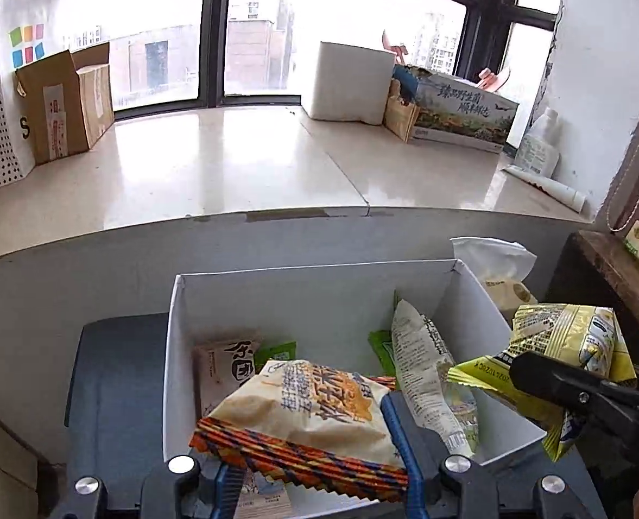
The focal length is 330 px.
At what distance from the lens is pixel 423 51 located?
810mm

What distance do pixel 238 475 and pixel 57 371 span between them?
1.648 feet

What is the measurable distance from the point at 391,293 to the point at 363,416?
0.255 meters

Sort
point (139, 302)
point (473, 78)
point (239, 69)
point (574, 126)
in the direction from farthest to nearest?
1. point (473, 78)
2. point (239, 69)
3. point (574, 126)
4. point (139, 302)

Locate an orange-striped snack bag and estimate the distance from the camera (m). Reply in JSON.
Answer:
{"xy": [304, 416], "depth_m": 0.088}

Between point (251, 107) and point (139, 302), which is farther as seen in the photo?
point (251, 107)

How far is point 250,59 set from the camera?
2.382 feet

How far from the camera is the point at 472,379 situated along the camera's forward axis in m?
0.148

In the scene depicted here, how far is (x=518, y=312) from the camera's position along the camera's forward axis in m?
0.154

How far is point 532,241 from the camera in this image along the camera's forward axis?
1.676 feet

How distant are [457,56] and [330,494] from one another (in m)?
1.103

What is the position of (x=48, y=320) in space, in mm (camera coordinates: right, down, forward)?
(-360, 63, 329)

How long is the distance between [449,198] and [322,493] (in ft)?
1.317

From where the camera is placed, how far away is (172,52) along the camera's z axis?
25.54 inches

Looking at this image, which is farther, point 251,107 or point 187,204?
point 251,107

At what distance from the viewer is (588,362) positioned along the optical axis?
0.110m

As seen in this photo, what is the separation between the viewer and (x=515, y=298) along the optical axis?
0.369 meters

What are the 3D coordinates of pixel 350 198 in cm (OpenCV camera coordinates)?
(3.7, -7.4, 39.7)

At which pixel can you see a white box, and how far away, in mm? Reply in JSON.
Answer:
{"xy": [326, 302], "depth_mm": 328}
